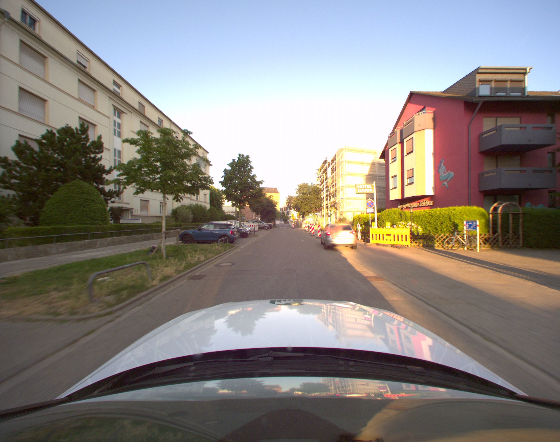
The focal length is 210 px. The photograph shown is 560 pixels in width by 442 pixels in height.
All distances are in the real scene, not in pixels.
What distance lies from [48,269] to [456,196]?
2244cm

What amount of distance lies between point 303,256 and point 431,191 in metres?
14.8

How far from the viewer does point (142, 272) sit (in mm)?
6126

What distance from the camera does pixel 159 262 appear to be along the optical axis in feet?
23.5

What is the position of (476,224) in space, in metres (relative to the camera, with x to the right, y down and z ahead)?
(9.31, 0.23, 10.14)

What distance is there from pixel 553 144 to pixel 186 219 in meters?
30.8

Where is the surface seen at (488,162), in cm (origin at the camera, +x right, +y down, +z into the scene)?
(1475, -410, 1509)

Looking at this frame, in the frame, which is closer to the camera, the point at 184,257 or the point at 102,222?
the point at 184,257

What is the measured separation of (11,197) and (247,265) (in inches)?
531

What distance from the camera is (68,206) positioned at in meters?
11.4

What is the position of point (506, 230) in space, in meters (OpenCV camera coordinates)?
(12.42, 0.61, 11.67)

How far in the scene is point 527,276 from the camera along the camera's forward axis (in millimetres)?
5605

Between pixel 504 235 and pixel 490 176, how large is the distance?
4.73 metres

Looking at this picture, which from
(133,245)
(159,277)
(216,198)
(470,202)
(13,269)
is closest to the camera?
(159,277)

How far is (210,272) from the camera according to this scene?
667 centimetres

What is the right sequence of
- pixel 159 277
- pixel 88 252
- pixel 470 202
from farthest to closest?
pixel 470 202 → pixel 88 252 → pixel 159 277

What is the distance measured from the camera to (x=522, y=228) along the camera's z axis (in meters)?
10.9

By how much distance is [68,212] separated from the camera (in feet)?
37.2

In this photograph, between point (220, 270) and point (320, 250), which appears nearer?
point (220, 270)

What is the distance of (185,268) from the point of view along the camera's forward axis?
683 centimetres

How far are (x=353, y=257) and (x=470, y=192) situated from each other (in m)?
12.3

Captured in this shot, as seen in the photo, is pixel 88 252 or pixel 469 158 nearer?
pixel 88 252

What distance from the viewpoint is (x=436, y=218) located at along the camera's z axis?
13.0 m
